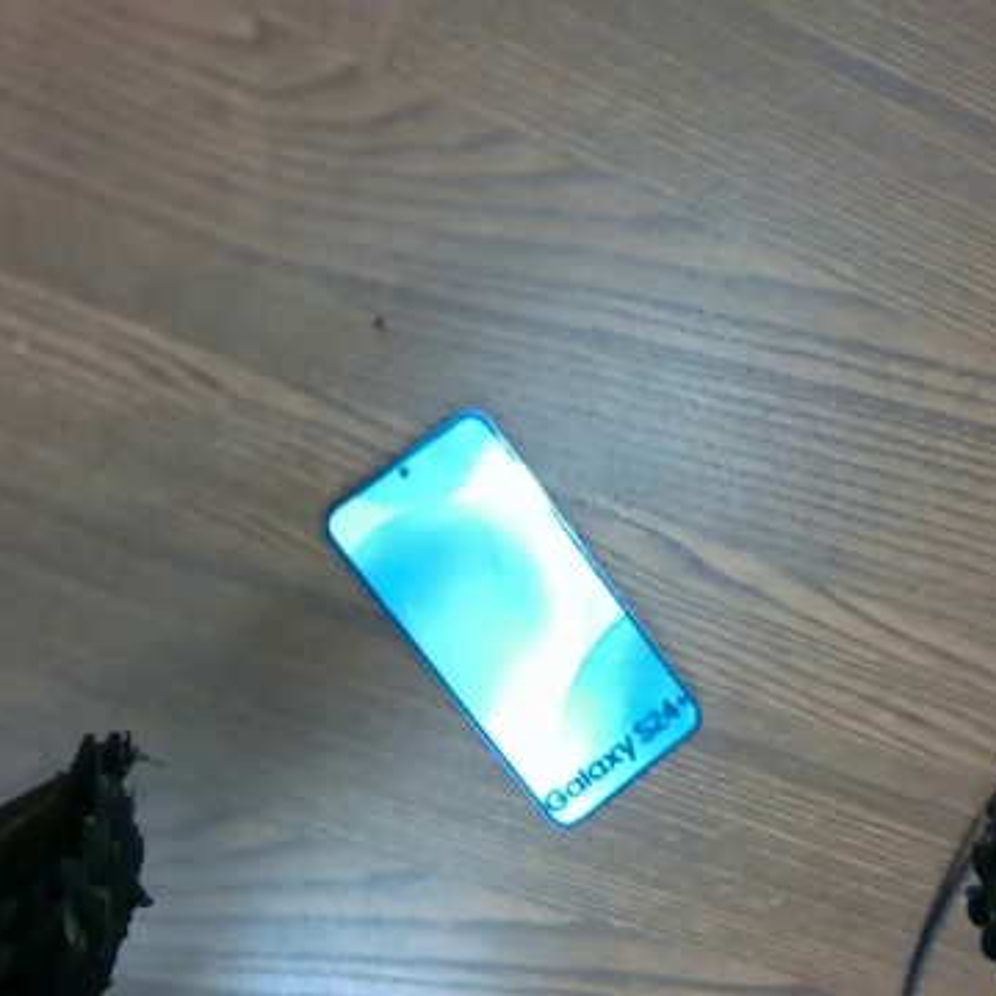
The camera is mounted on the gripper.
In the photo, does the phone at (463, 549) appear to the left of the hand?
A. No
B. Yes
B
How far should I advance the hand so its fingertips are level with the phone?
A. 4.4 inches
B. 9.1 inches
B
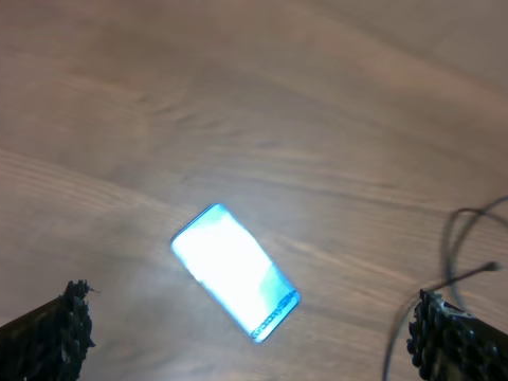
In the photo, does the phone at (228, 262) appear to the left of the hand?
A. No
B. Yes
B
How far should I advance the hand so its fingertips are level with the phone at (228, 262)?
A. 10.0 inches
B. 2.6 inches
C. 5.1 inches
A
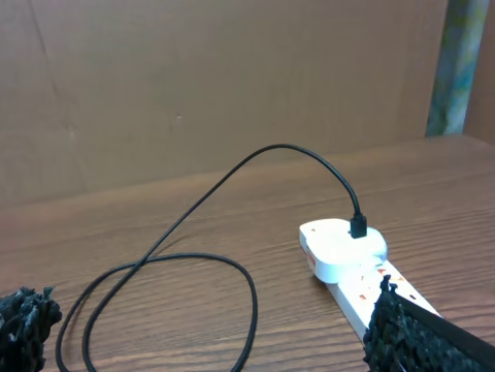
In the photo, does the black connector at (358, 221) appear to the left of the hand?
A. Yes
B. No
B
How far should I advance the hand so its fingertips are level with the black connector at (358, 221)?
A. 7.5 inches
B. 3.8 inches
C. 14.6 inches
A
